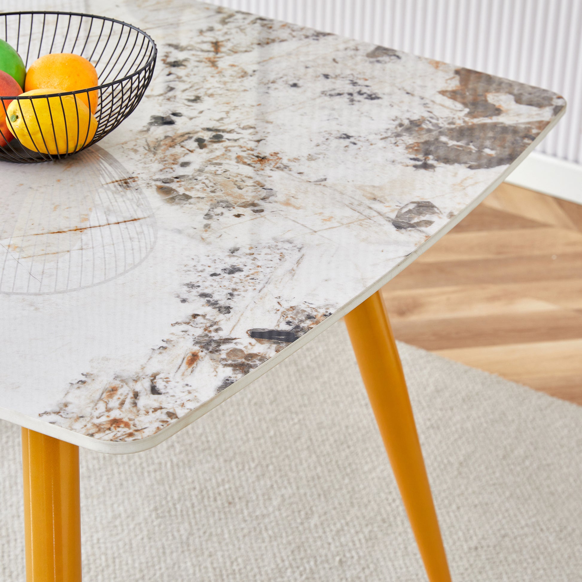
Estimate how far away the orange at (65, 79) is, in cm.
186.8
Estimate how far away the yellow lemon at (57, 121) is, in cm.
182.5
